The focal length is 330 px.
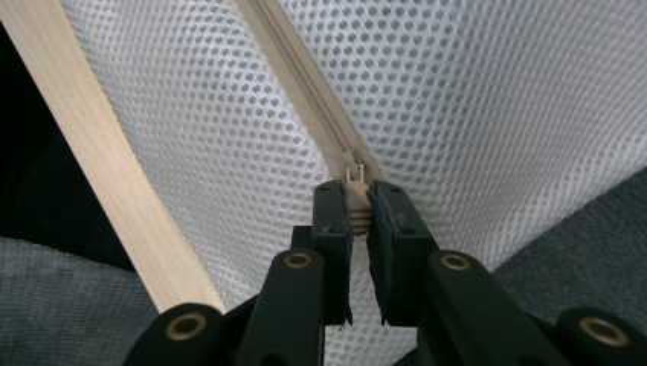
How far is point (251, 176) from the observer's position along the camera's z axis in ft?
0.413

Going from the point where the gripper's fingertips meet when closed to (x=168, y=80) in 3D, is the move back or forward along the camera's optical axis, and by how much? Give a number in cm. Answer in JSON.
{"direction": "forward", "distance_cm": 2.7}

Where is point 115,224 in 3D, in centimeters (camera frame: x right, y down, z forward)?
(-11.7, 2.3, 18.6)

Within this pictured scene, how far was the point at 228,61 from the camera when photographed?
12.4 centimetres

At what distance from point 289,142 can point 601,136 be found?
12.8cm

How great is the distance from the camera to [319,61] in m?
0.115

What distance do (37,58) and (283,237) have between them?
8.75 inches

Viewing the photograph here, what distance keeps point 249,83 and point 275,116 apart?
0.017 m

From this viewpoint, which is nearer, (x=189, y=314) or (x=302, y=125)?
(x=189, y=314)

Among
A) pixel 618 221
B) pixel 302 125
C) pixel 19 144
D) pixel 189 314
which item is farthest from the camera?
pixel 618 221

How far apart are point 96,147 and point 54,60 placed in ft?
0.242

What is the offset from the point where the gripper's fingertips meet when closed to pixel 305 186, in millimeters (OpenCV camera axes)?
(-15, -7, 4)

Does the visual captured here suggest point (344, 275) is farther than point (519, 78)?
No

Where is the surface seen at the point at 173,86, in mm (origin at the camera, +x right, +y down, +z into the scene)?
(-63, -41, 139)

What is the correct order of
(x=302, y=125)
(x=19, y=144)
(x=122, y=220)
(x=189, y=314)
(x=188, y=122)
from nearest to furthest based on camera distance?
1. (x=189, y=314)
2. (x=302, y=125)
3. (x=188, y=122)
4. (x=122, y=220)
5. (x=19, y=144)

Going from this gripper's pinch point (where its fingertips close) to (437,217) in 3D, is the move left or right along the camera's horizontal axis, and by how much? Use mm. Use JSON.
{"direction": "right", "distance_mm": 33}

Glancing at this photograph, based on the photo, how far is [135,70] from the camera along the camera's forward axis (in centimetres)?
15.1

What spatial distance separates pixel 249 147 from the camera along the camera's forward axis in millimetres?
123

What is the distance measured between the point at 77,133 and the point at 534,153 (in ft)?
0.809

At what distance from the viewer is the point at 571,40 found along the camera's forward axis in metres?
0.119

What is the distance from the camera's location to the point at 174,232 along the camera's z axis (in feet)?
0.596

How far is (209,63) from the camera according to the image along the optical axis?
0.414 ft

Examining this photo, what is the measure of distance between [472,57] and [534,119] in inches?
1.65

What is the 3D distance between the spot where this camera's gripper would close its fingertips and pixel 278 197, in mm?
27

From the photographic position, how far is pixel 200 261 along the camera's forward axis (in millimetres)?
172

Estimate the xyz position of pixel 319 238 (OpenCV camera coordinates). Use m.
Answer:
(-0.001, 0.012, 0.075)
